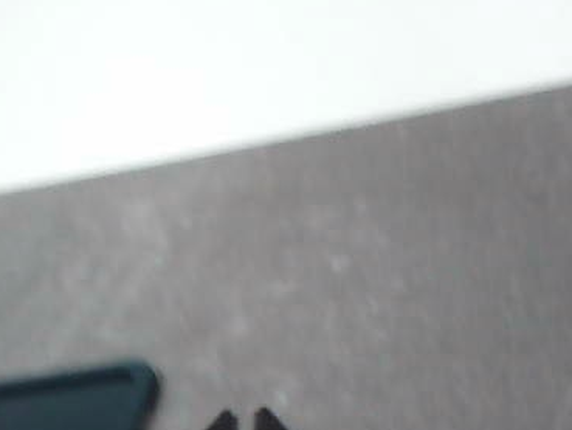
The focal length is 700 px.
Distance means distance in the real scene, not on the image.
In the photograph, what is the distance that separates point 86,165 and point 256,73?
0.217 meters

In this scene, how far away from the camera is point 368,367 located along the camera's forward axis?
376 millimetres

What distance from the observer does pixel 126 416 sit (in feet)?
1.209

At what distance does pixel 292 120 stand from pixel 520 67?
0.223 m

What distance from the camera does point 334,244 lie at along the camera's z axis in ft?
1.676

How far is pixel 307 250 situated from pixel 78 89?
14.19 inches

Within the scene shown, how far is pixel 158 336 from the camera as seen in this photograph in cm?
44.6

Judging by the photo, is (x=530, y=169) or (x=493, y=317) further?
(x=530, y=169)

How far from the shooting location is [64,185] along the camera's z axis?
76.9cm

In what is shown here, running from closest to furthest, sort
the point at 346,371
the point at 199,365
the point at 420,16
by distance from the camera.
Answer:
the point at 346,371
the point at 199,365
the point at 420,16

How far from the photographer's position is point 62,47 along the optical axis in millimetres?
715

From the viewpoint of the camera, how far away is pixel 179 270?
524 mm

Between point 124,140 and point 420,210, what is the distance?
1.190 feet

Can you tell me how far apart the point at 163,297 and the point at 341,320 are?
14.1cm

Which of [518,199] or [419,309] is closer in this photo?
[419,309]

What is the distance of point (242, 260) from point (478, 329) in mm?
192

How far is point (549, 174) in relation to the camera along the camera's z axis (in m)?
0.538

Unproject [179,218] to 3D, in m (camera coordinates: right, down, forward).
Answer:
(-0.095, 0.003, 0.615)

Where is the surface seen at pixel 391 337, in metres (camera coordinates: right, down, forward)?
(0.059, 0.069, 0.395)

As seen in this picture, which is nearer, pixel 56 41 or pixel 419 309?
pixel 419 309

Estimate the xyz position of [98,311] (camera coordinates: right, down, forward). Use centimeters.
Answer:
(-13.5, 6.9, 49.4)

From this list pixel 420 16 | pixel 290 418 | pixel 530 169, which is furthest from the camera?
pixel 420 16

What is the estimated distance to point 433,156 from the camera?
62.0cm
